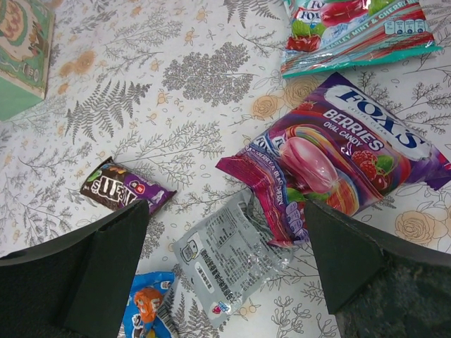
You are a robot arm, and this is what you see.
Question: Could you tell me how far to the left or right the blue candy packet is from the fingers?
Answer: 0.068 meters left

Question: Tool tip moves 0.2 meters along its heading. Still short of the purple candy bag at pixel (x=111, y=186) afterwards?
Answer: no

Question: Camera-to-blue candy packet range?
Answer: approx. 0.237 meters

